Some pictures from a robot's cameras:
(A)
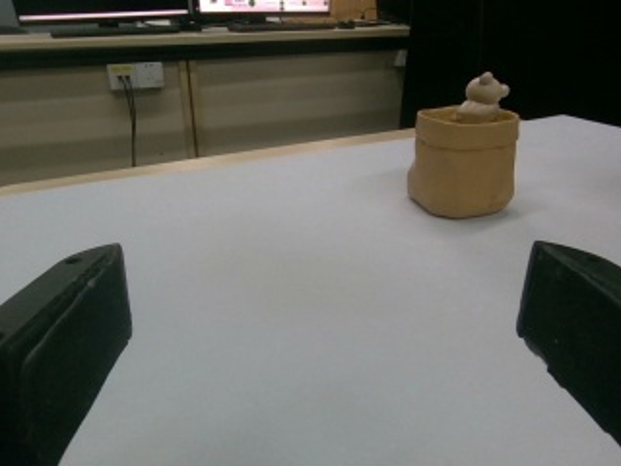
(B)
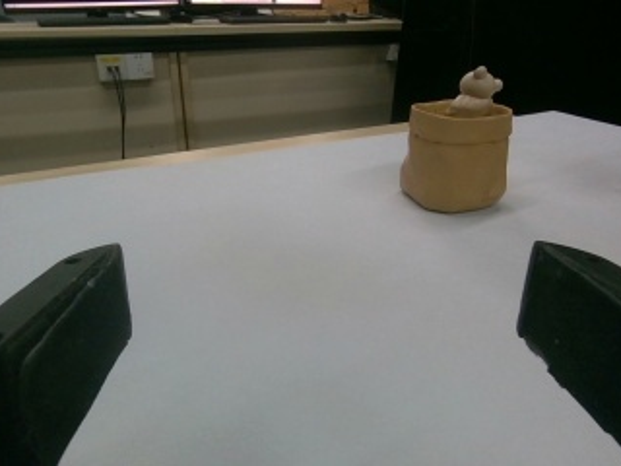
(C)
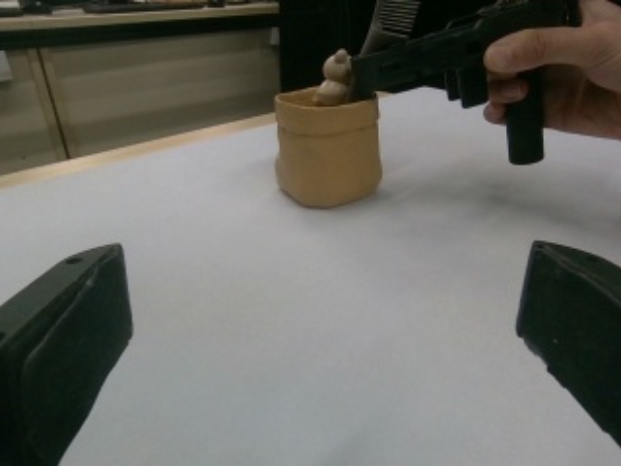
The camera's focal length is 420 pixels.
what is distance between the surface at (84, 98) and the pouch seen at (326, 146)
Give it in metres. 1.346
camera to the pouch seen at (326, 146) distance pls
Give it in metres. 0.299
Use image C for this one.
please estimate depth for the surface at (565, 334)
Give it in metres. 0.082
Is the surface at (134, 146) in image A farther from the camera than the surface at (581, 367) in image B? Yes.
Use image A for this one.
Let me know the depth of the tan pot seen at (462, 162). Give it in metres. 0.327
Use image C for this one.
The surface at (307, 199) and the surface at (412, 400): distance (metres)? 0.177
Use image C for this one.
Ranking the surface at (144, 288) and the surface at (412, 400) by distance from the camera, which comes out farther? surface at (144, 288)
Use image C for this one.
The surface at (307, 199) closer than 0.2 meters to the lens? No.
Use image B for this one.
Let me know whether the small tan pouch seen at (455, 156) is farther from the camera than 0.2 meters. Yes.
